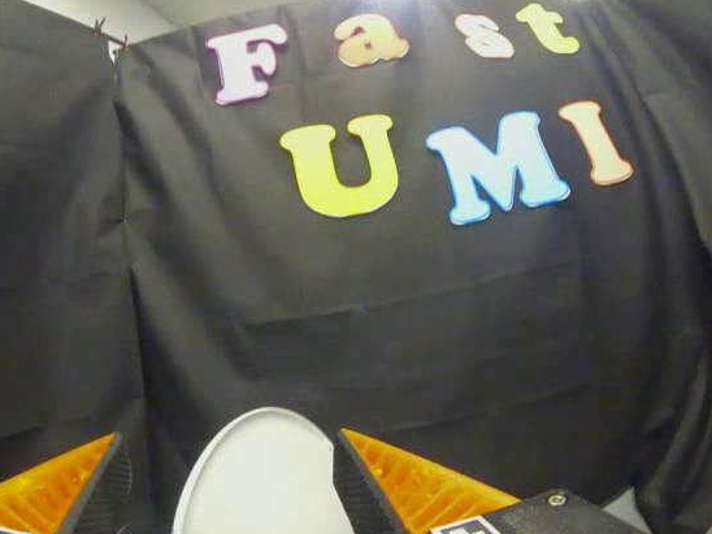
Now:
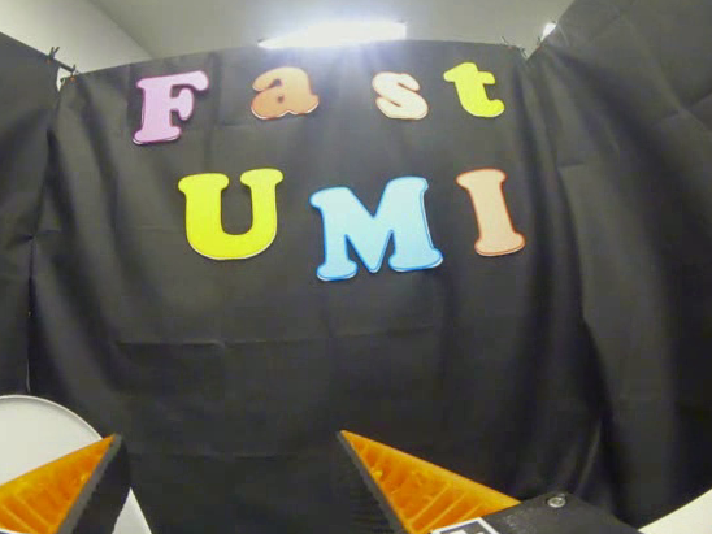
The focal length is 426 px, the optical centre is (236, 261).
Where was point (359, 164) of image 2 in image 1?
[465, 103]
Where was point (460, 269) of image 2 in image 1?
[584, 200]
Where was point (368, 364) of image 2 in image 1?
[519, 309]
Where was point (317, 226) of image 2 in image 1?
[440, 169]
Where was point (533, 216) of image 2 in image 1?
[632, 145]
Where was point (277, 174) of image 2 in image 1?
[386, 120]
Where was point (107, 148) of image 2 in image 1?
[188, 113]
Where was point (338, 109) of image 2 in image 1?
[429, 52]
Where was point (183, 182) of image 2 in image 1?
[285, 138]
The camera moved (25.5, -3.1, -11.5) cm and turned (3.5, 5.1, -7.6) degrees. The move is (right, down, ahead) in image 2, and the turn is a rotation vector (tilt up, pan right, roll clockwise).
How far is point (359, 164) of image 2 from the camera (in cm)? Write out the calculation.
Same point in image 1: (465, 103)
Lens distortion: too large to triangulate
Depth by eye ~ 125.0 cm
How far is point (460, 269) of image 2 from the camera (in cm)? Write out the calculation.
Same point in image 1: (584, 200)
Lens distortion: too large to triangulate
Depth by eye ~ 108.1 cm
